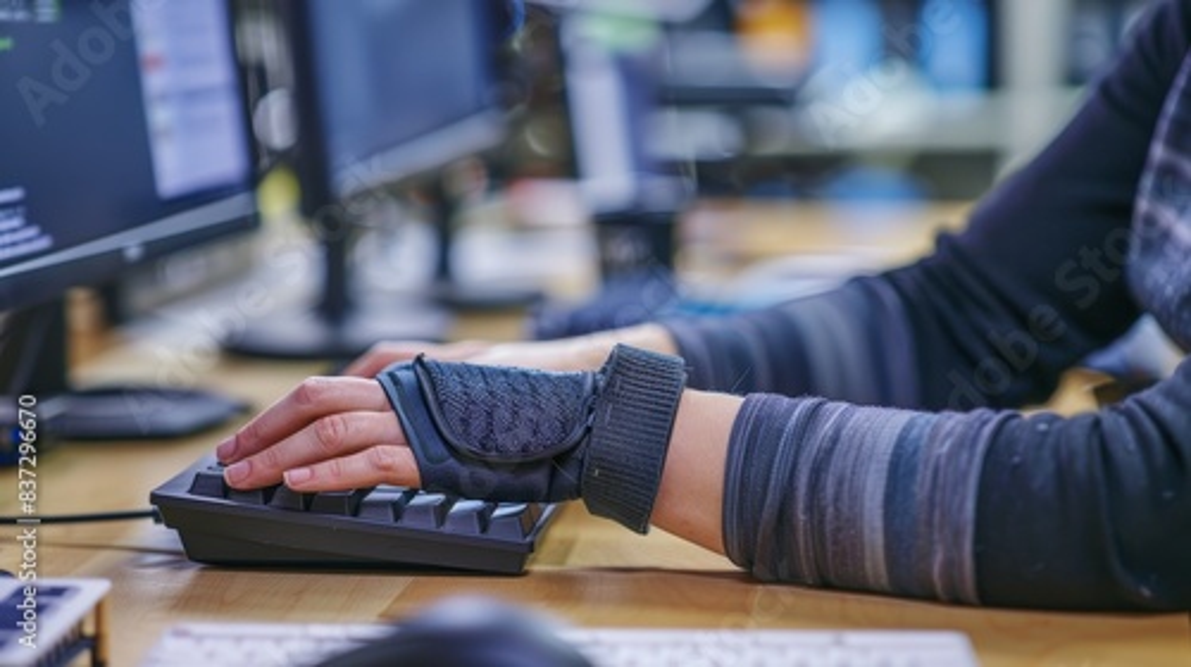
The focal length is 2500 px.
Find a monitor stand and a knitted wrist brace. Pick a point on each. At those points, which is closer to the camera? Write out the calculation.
Monitor stand: at (339, 313), depth ≈ 223.3 cm
Knitted wrist brace: at (544, 429), depth ≈ 131.5 cm
Compare the depths: 131.5 < 223.3
Closer to the camera: knitted wrist brace
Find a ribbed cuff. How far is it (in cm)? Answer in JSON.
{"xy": [632, 434], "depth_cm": 131.5}
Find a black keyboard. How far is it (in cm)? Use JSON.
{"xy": [346, 527], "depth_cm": 133.1}
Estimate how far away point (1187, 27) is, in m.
1.69
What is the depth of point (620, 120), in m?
2.70
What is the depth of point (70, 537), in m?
1.45
